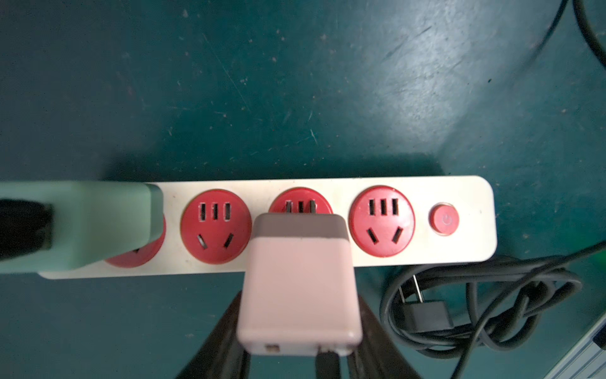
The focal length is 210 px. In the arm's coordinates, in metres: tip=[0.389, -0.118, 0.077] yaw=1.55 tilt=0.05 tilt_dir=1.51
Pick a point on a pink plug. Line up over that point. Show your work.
Pink plug: pixel (297, 278)
Going straight down, the gripper lands at: (295, 214)
Gap right in the image ≈ -0.001 m
Gap up in the image ≈ 0.026 m, ignoring height (the point only appears below the landing spot because of the viewpoint)
Image right, in the arm's axes = (cos(yaw), sin(yaw)) = (cos(1.55), sin(1.55)) = (0.021, 1.000)
Image up, in the arm's axes = (-sin(yaw), cos(yaw)) = (-1.000, 0.021)
Move = gap right × image right + gap up × image up = -0.001 × (0.021, 1.000) + 0.026 × (-1.000, 0.021) = (-0.026, 0.000) m
New position = tip + move = (0.389, -0.118) + (-0.026, 0.000) = (0.363, -0.118) m
Length of the move = √((-0.026)² + 0.000²) = 0.026 m
Lined up already (within 0.02 m)? 0.026 ≥ 0.02, so no
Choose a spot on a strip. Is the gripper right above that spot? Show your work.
Strip: pixel (426, 196)
Going straight down, the gripper lands at: (295, 214)
Gap right in the image ≈ 0.082 m
Gap up in the image ≈ 0.022 m
Image right, in the arm's axes = (cos(yaw), sin(yaw)) = (cos(1.55), sin(1.55)) = (0.021, 1.000)
Image up, in the arm's axes = (-sin(yaw), cos(yaw)) = (-1.000, 0.021)
Move = gap right × image right + gap up × image up = 0.082 × (0.021, 1.000) + 0.022 × (-1.000, 0.021) = (-0.020, 0.082) m
New position = tip + move = (0.389, -0.118) + (-0.020, 0.082) = (0.369, -0.036) m
Length of the move = √((-0.020)² + 0.082²) = 0.084 m
Lined up (within 0.02 m)? 0.084 ≥ 0.02, so no
